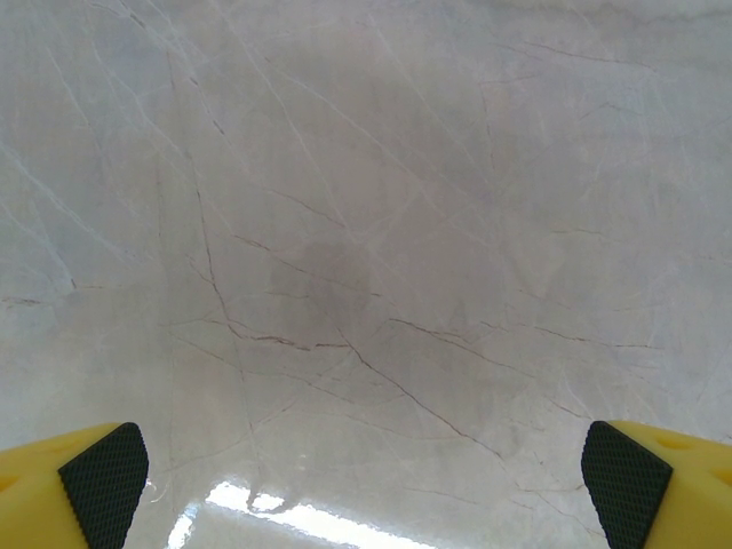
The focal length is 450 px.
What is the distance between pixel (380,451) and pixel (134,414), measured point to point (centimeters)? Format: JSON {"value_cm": 7}
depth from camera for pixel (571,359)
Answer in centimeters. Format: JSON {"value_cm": 14}
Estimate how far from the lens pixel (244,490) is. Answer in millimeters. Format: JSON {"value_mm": 133}
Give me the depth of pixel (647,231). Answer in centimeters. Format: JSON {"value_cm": 15}
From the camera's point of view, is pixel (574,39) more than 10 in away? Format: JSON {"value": false}
